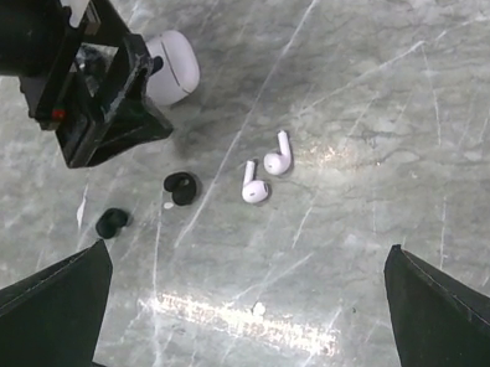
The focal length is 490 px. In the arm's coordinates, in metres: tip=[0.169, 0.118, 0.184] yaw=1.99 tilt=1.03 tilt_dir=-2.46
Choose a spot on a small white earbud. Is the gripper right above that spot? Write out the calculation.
Small white earbud: at (276, 163)
Where the gripper would land: (370, 253)
Error right in the image ≈ -0.060 m
Error up in the image ≈ 0.061 m
Image right, in the arm's axes = (cos(yaw), sin(yaw)) = (cos(1.99), sin(1.99)) = (-0.407, 0.913)
Image up, in the arm's axes = (-sin(yaw), cos(yaw)) = (-0.913, -0.407)
Move = error right * image right + error up * image up = -0.060 * (-0.407, 0.913) + 0.061 * (-0.913, -0.407) = (-0.031, -0.080) m
Target = tip + move = (0.169, 0.118) + (-0.031, -0.080) = (0.138, 0.038) m
Distance to move = sqrt((-0.031)^2 + (-0.080)^2) = 0.086 m
Lined up (within 0.02 m)? 0.086 >= 0.02, so no
